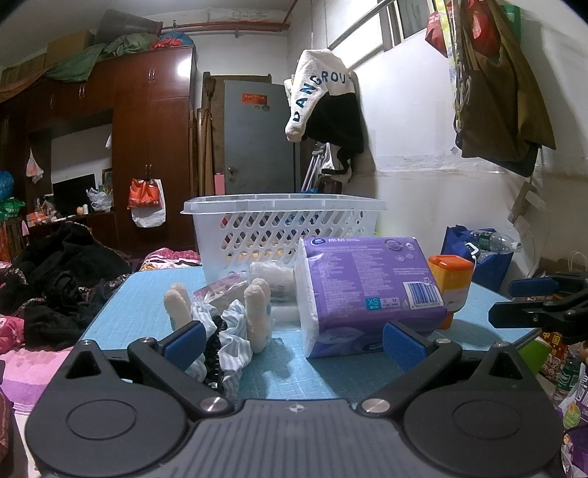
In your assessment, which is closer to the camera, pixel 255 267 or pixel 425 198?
pixel 255 267

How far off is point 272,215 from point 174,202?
227.9 centimetres

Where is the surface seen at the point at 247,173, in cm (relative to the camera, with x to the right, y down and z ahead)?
(-48.4, -91.2, 270.2)

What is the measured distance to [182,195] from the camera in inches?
90.32

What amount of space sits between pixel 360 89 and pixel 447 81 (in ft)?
2.35

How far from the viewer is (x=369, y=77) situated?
127.5cm

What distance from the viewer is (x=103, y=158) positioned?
2.32m

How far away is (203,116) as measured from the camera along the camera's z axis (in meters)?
2.50

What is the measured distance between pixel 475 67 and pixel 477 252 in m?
0.55

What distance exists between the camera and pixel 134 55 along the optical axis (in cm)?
172.4

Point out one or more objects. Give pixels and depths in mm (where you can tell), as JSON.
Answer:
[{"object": "striped cloth toy", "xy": [235, 320], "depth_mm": 211}, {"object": "white plastic basket", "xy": [283, 224], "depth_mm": 346}, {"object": "clear bag", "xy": [224, 289]}, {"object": "soft purple pack", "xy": [367, 291], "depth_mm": 209}, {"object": "orange-capped bottle", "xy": [450, 283], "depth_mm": 253}]

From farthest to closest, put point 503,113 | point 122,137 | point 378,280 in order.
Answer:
point 122,137 → point 503,113 → point 378,280

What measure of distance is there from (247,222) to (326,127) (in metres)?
1.25

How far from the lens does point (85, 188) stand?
7.022ft

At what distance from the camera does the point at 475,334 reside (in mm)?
257

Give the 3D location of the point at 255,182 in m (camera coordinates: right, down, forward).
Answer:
(-0.405, -0.822, 2.763)

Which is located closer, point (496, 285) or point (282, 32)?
point (496, 285)

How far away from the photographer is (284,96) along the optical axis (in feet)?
8.51
